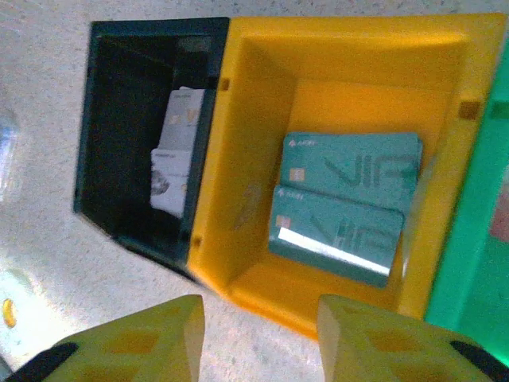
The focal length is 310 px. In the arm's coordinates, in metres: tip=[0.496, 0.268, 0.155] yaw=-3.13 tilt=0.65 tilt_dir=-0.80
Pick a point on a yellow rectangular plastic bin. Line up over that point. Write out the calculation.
Yellow rectangular plastic bin: pixel (238, 159)
Going straight down, the gripper lands at: (350, 245)
Error right in the image ≈ -0.052 m
Error up in the image ≈ 0.056 m
Image right, in the arm's axes = (cos(yaw), sin(yaw)) = (cos(-3.13), sin(-3.13)) = (-1.000, -0.012)
Image up, in the arm's axes = (-sin(yaw), cos(yaw)) = (0.012, -1.000)
Move = error right · image right + error up · image up = -0.052 · (-1.000, -0.012) + 0.056 · (0.012, -1.000) = (0.053, -0.055) m
Goal = tip + move = (0.496, 0.268) + (0.053, -0.055) = (0.549, 0.213) m
Length of the move = √(0.053² + (-0.055)²) = 0.076 m
Already lined up (within 0.02 m)? 0.076 ≥ 0.02, so no
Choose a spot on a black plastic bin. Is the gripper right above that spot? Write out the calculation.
Black plastic bin: pixel (119, 143)
Going straight down, the gripper lands at: (350, 245)
Error right in the image ≈ -0.172 m
Error up in the image ≈ 0.077 m
Image right, in the arm's axes = (cos(yaw), sin(yaw)) = (cos(-3.13), sin(-3.13)) = (-1.000, -0.012)
Image up, in the arm's axes = (-sin(yaw), cos(yaw)) = (0.012, -1.000)
Move = error right · image right + error up · image up = -0.172 · (-1.000, -0.012) + 0.077 · (0.012, -1.000) = (0.173, -0.075) m
Goal = tip + move = (0.496, 0.268) + (0.173, -0.075) = (0.669, 0.193) m
Length of the move = √(0.173² + (-0.075)²) = 0.189 m
Lined up (within 0.02 m)? 0.189 ≥ 0.02, so no
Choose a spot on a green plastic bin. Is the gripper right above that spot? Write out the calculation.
Green plastic bin: pixel (469, 263)
Going straight down, the gripper lands at: (350, 245)
Error right in the image ≈ 0.059 m
Error up in the image ≈ 0.007 m, ignoring height (the point only appears below the landing spot because of the viewpoint)
Image right, in the arm's axes = (cos(yaw), sin(yaw)) = (cos(-3.13), sin(-3.13)) = (-1.000, -0.012)
Image up, in the arm's axes = (-sin(yaw), cos(yaw)) = (0.012, -1.000)
Move = error right · image right + error up · image up = 0.059 · (-1.000, -0.012) + 0.007 · (0.012, -1.000) = (-0.059, -0.008) m
Goal = tip + move = (0.496, 0.268) + (-0.059, -0.008) = (0.437, 0.260) m
Length of the move = √((-0.059)² + (-0.008)²) = 0.060 m
Lined up (within 0.02 m)? 0.060 ≥ 0.02, so no
